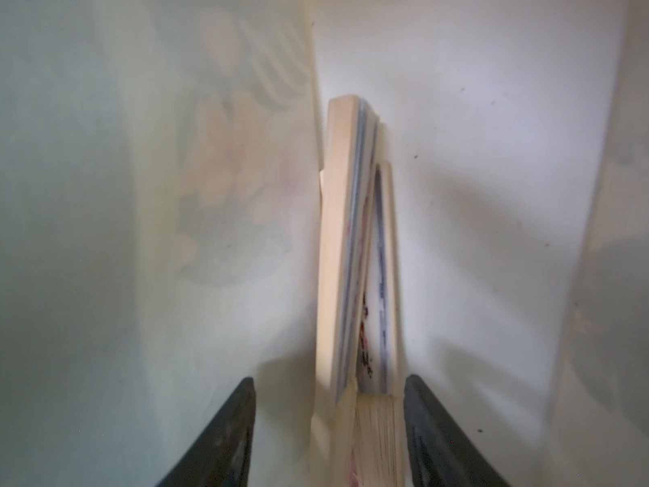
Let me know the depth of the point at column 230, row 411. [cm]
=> I'd estimate 8.1 cm.
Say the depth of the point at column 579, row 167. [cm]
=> Around 9.1 cm.
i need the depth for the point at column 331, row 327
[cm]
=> Roughly 11.8 cm.
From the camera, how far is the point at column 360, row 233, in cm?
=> Roughly 12.0 cm from the viewpoint.
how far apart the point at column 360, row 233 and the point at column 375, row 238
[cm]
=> Approximately 1.8 cm.
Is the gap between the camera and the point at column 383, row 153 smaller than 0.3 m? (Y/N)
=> Y
